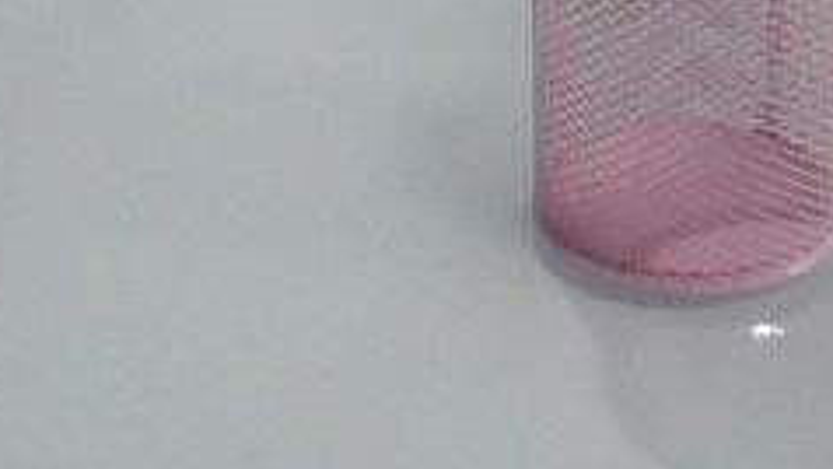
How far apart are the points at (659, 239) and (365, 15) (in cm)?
18.9
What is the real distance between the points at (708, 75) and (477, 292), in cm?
8.1
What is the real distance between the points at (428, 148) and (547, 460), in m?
0.142
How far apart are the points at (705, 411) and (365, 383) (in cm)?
7.6
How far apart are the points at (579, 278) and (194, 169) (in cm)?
12.1
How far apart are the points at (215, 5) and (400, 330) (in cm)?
20.3
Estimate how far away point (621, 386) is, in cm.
38.4
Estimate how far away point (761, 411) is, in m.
0.375
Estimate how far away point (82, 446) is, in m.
0.366
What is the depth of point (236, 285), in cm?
42.1
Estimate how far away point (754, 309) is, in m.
0.409
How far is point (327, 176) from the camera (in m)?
0.470
